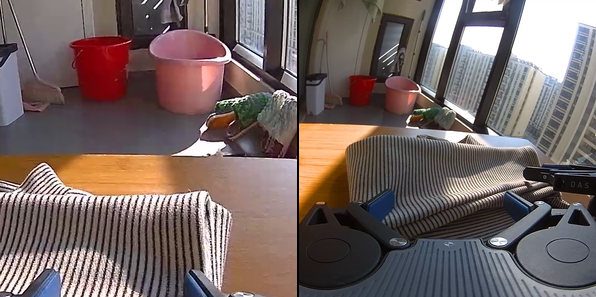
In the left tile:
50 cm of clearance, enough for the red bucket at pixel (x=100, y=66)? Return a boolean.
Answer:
true
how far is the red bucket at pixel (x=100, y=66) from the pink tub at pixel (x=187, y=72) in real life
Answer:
48 cm
